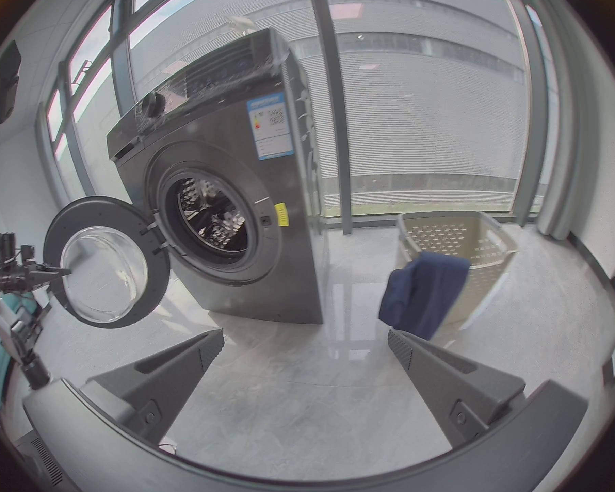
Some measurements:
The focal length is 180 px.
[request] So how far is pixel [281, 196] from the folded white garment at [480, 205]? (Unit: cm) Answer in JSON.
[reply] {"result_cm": null}
[request] Given pixel [392, 285] and pixel [178, 104], return the one farther from the camera. Answer in JSON.
[reply] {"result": "pixel [392, 285]"}
[request] Depth-wise, which is further back, pixel [161, 280] or pixel [351, 111]? Answer in JSON.
[reply] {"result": "pixel [351, 111]"}
[request] Locate the basket with one point. Answer in JSON.
[reply] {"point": [464, 239]}
[request] Is a blue garment in the frame? Answer in JSON.
[reply] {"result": true}
